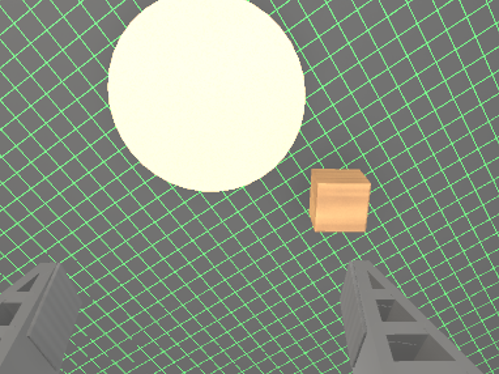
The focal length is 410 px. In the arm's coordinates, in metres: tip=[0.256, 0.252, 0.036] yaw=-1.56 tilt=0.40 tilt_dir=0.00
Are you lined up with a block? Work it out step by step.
Block: at (338, 200)
Going straight down, the gripper lands at: (233, 156)
Error right in the image ≈ 0.055 m
Error up in the image ≈ -0.017 m
Image right, in the arm's axes = (cos(yaw), sin(yaw)) = (cos(-1.56), sin(-1.56)) = (0.011, -1.000)
Image up, in the arm's axes = (-sin(yaw), cos(yaw)) = (1.000, 0.011)
Move = error right · image right + error up · image up = 0.055 · (0.011, -1.000) + (-0.017) · (1.000, 0.011) = (-0.016, -0.055) m
Target = tip + move = (0.256, 0.252) + (-0.016, -0.055) = (0.240, 0.197) m
Length of the move = √((-0.016)² + (-0.055)²) = 0.057 m
Lined up (within 0.02 m)? 0.057 ≥ 0.02, so no
